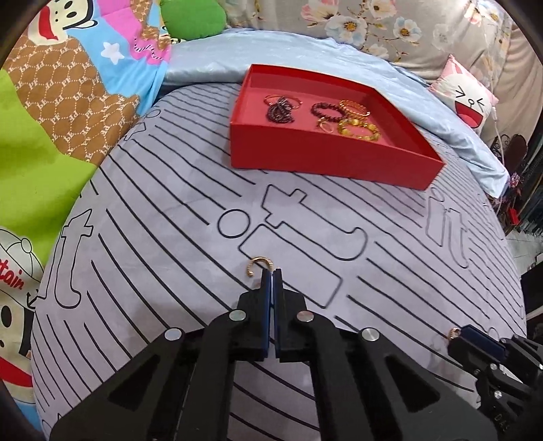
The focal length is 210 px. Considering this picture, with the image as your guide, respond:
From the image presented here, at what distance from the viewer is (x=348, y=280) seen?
142mm

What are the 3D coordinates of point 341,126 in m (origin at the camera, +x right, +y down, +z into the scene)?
(0.098, -0.132, 0.261)

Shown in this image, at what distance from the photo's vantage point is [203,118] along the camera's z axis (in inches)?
9.56

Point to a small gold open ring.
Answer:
(258,264)

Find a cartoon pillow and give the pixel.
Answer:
[471, 102]

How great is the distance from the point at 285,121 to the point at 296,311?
0.240 metres

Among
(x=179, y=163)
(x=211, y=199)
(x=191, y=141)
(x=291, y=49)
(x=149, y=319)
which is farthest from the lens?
(x=291, y=49)

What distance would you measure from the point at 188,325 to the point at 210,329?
2.43 inches

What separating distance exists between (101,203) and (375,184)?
27.9cm

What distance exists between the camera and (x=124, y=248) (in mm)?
131

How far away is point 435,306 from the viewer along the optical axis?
0.432ft

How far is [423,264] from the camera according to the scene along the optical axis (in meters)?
0.155

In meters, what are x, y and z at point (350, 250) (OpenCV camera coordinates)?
(0.062, 0.023, 0.156)

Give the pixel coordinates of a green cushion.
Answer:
(193,20)

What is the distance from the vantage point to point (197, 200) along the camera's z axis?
0.544 feet

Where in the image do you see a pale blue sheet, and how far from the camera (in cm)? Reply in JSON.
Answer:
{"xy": [305, 51], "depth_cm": 50.3}

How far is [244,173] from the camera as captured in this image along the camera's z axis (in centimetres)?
19.0

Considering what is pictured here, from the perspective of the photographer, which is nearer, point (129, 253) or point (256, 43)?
point (129, 253)

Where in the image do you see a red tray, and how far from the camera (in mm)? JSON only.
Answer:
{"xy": [325, 156], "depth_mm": 178}

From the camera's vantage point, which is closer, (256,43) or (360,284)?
(360,284)

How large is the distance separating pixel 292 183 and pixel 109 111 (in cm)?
30.0

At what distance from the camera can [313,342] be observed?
62mm

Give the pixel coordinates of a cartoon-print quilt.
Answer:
(68,102)
